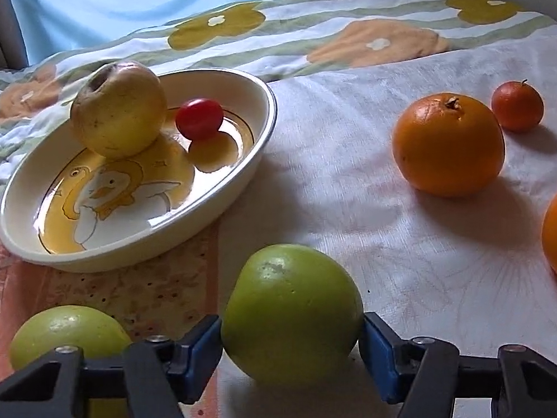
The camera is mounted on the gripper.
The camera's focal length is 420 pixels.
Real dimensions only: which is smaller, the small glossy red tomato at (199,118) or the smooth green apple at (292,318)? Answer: small glossy red tomato
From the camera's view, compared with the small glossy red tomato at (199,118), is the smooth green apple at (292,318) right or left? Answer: right
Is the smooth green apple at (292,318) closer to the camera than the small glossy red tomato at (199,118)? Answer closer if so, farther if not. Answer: closer
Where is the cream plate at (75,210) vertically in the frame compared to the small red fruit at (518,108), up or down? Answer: down
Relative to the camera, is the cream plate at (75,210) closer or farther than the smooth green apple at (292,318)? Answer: farther
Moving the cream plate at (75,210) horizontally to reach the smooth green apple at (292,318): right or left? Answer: right
